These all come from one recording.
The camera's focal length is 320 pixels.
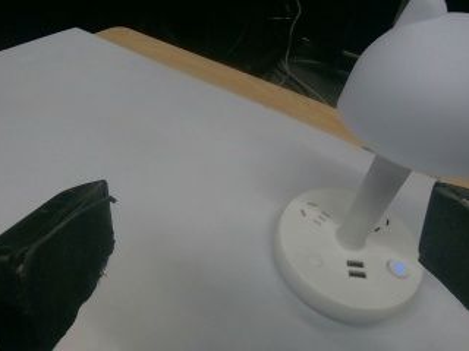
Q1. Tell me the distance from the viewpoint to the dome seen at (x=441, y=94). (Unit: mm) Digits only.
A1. 137

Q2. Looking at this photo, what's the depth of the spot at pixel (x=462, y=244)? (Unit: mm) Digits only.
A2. 75

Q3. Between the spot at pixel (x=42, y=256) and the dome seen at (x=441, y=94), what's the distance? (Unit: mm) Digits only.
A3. 156

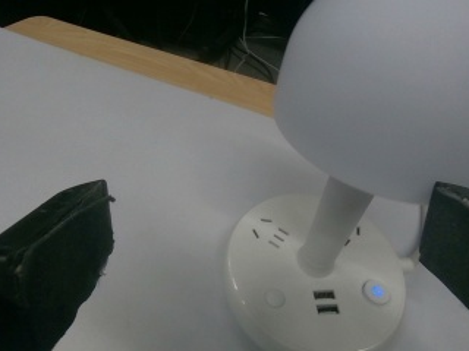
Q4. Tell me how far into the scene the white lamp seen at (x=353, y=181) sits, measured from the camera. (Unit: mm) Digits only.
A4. 103

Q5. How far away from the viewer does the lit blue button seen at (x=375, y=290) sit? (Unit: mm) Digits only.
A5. 194

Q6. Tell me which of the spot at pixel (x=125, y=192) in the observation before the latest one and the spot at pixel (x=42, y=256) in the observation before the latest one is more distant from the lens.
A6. spot at pixel (x=125, y=192) in the observation before the latest one

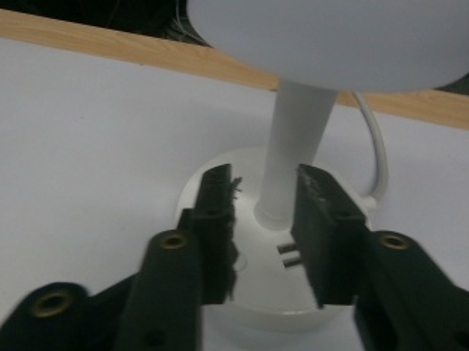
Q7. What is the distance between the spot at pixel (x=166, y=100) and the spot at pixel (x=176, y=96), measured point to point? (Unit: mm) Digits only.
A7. 12

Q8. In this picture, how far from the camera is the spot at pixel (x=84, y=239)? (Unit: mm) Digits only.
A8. 202

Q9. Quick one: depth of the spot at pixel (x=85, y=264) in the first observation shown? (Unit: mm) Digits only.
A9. 74

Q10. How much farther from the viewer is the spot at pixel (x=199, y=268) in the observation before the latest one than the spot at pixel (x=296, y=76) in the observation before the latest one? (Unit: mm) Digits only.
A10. 129

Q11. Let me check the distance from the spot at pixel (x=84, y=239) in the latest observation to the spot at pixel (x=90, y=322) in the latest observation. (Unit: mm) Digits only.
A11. 157

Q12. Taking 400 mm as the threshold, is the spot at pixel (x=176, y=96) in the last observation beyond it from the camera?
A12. No.

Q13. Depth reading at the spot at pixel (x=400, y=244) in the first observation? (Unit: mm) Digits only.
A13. 257

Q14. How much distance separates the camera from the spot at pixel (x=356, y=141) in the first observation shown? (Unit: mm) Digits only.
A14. 422

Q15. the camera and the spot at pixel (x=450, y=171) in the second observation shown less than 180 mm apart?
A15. Yes.

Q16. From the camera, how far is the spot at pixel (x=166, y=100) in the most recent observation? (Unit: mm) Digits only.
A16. 300

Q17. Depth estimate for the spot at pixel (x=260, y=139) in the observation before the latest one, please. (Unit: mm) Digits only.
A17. 332

